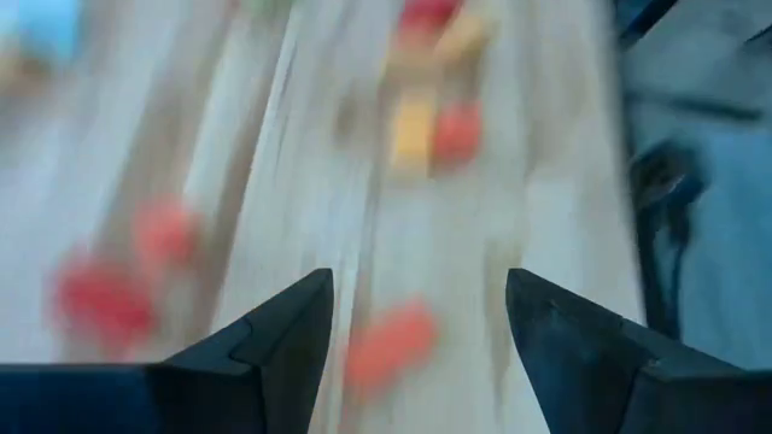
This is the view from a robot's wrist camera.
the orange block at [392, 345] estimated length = 7.2 centimeters
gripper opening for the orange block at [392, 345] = 3.5 centimeters
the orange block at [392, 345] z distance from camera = 25.8 centimeters
